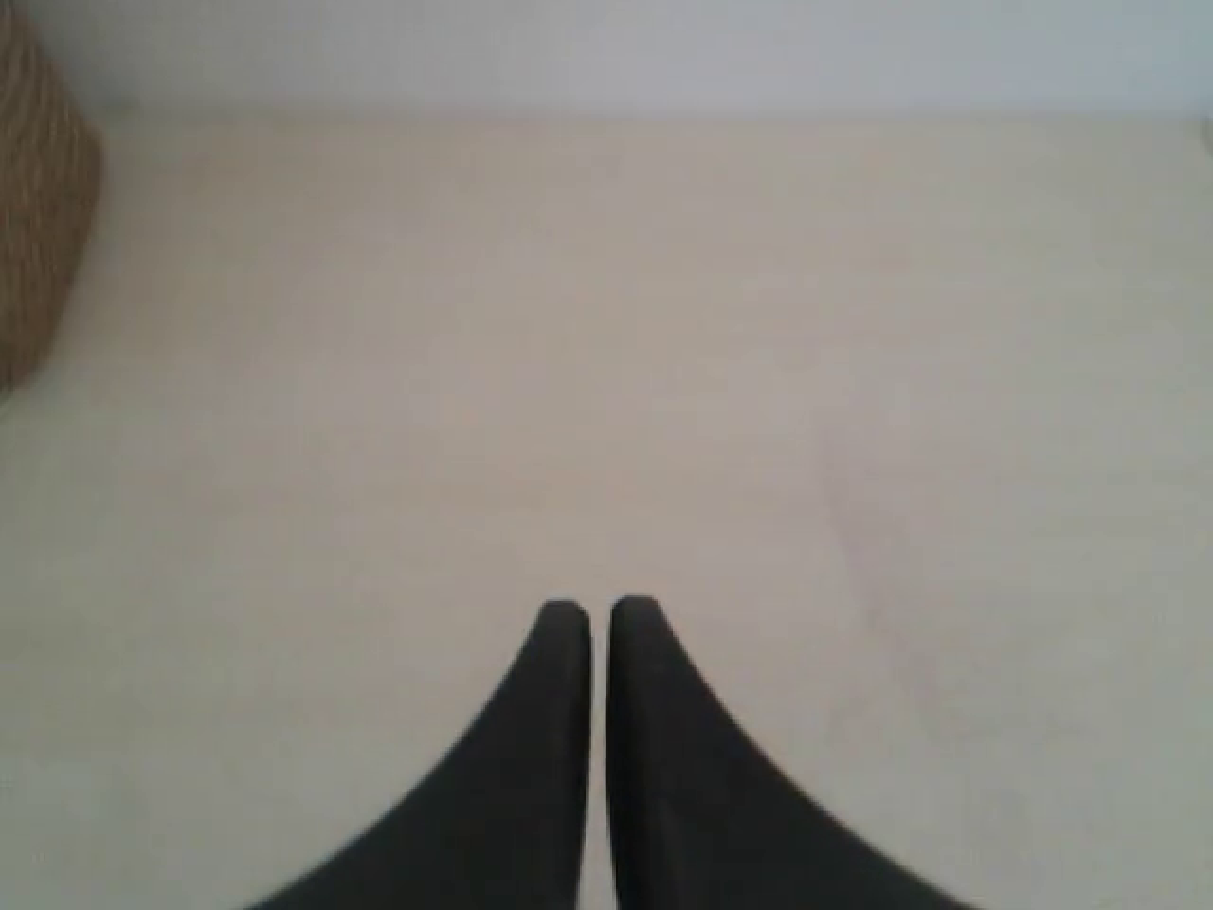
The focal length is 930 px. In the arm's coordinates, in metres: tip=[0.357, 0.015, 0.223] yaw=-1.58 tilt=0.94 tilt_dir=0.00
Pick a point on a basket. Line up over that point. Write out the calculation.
Basket: at (38, 228)
Going straight down, the gripper lands at: (592, 887)
Offset right in the image ≈ -0.225 m
Offset up in the image ≈ 0.229 m
Image right, in the arm's axes = (cos(yaw), sin(yaw)) = (cos(-1.58), sin(-1.58)) = (-0.009, -1.000)
Image up, in the arm's axes = (-sin(yaw), cos(yaw)) = (1.000, -0.009)
Move = offset right · image right + offset up · image up = -0.225 · (-0.009, -1.000) + 0.229 · (1.000, -0.009) = (0.231, 0.223) m
Goal = tip + move = (0.357, 0.015) + (0.231, 0.223) = (0.588, 0.238) m
Distance to move = √(0.231² + 0.223²) = 0.321 m
Lined up to begin with (within 0.02 m)? 0.321 ≥ 0.02, so no
